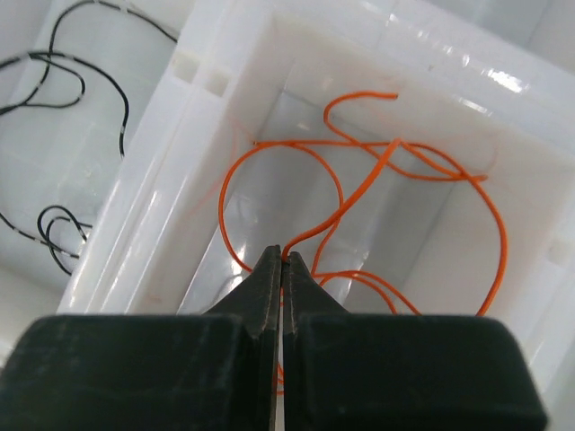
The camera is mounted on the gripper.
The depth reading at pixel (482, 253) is 0.13 m.
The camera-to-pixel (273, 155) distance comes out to 0.18 m.
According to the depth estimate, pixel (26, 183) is 0.18 m from the camera.
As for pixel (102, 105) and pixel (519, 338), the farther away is pixel (102, 105).
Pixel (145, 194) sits 0.10 m from the camera.
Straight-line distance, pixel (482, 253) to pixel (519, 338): 0.03 m.
